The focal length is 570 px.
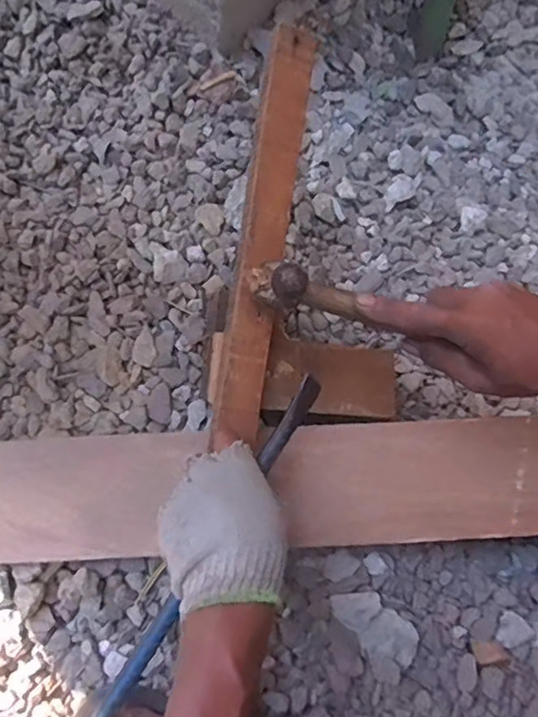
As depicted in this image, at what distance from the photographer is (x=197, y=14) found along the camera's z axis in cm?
67.2

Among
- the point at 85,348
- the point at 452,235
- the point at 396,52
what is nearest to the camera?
the point at 85,348

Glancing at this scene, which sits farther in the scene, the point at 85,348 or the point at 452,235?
the point at 452,235

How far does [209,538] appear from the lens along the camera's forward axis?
41.3 centimetres

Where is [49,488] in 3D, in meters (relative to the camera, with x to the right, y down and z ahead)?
(-0.205, 0.121, 0.536)

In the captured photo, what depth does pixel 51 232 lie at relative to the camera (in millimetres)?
644

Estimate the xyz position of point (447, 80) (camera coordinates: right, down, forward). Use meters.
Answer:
(0.260, -0.405, 0.835)

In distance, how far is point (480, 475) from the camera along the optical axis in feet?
1.82

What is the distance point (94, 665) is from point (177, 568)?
0.20m

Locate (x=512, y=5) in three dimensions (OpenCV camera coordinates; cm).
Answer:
(40.2, -58.3, 94.6)

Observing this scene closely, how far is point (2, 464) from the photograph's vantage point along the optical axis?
537 mm

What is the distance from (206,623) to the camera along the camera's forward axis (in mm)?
390

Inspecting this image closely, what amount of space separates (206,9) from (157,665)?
2.290 ft

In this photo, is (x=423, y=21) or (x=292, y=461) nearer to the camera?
(x=292, y=461)

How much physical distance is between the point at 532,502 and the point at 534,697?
0.689 ft

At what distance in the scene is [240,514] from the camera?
0.43 meters

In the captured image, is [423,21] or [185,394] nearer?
[185,394]

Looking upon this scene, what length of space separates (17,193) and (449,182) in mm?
530

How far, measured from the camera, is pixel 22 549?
0.53 metres

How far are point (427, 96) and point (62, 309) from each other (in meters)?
0.57

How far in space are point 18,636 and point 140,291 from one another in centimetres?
36.4

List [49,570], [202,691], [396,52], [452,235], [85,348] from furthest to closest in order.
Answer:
1. [396,52]
2. [452,235]
3. [85,348]
4. [49,570]
5. [202,691]

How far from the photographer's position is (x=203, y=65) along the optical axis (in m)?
0.69
